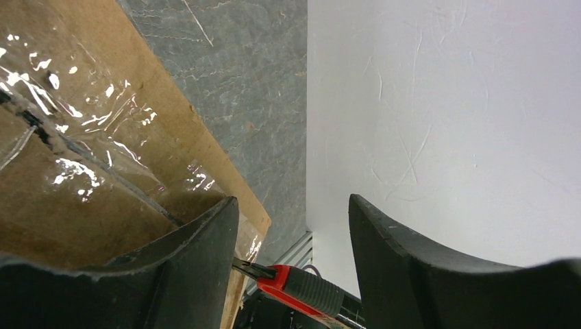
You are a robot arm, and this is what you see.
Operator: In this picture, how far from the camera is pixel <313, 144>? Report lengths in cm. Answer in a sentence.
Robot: Pixel <313, 144> appears at a camera distance of 73.2 cm.
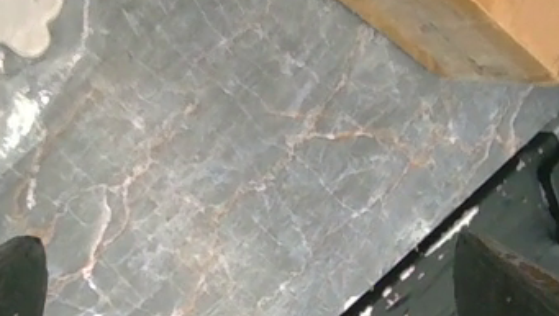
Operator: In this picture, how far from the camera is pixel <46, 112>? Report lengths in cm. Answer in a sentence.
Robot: Pixel <46, 112> appears at a camera distance of 28.8 cm.
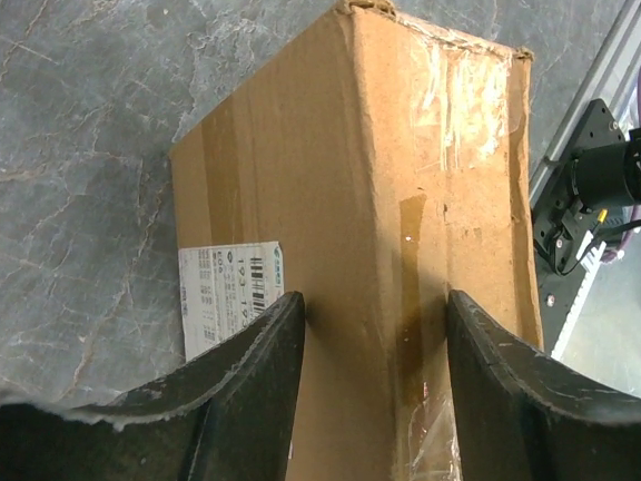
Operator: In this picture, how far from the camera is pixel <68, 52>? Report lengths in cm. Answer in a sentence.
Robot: Pixel <68, 52> appears at a camera distance of 26.9 cm.
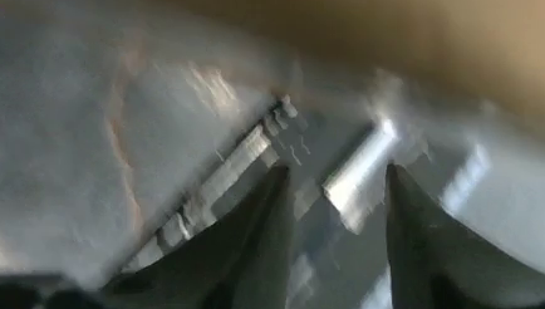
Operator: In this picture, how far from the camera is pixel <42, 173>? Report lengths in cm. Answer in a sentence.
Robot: Pixel <42, 173> appears at a camera distance of 17.6 cm.
